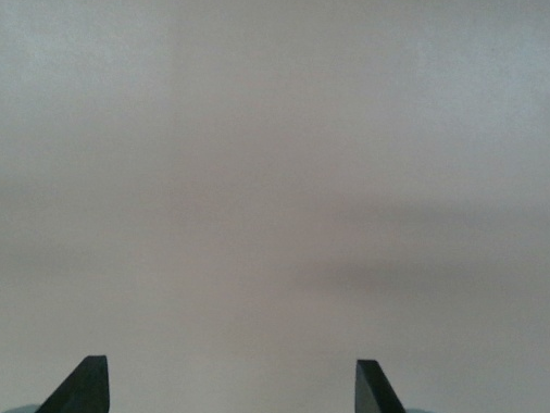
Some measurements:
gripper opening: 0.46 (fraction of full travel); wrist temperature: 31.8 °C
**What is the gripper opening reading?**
The gripper opening reads 0.46 of full travel.

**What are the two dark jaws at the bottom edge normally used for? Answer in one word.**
Gripping

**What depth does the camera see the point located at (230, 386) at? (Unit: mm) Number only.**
607

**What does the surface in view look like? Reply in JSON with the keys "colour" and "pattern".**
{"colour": "greyish beige", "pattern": "plain"}

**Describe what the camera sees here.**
The view is filled by a plain, pale surface with a few soft, blurry shadows across it. Two dark gripper fingers poke in at the bottom, one on the left and one on the right. No separate objects can be made out.

